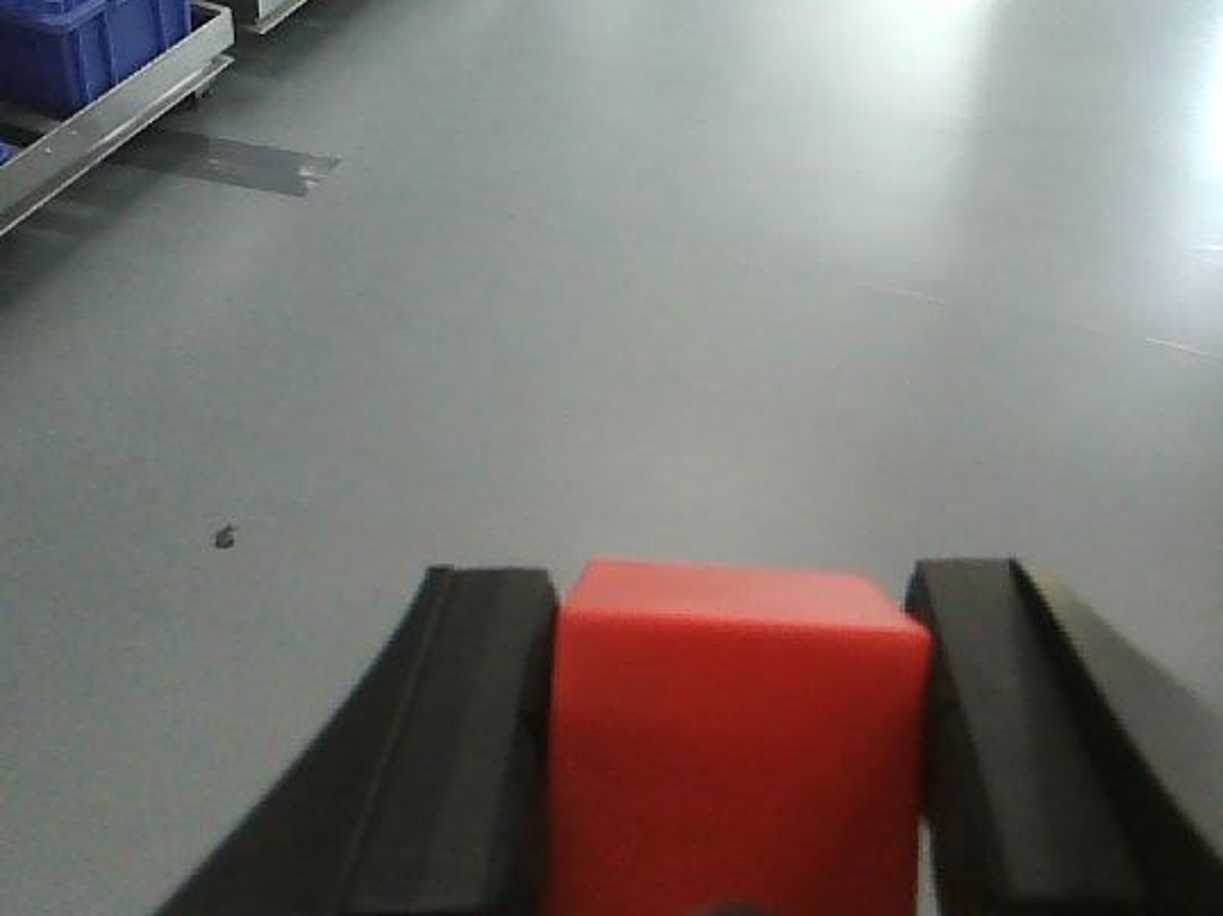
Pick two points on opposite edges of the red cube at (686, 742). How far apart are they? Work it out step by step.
Physical span ≈ 3.4 cm
Endpoints: (550, 735), (920, 755)
Span in pixels = √((920 - 550)² + (755 - 735)²) = 371 px
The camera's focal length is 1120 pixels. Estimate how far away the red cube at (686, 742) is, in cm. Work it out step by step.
Depth = focal length · physical span / span in pixels = 1120 · 3.4 / 371 = 10.3 cm
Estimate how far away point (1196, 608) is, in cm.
136.6
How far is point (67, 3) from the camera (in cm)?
168.2
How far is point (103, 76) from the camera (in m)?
1.788
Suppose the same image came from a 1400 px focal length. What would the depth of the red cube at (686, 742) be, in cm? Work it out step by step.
Depth = focal length · physical span / span in pixels = 1400 · 3.4 / 371 = 12.8 cm
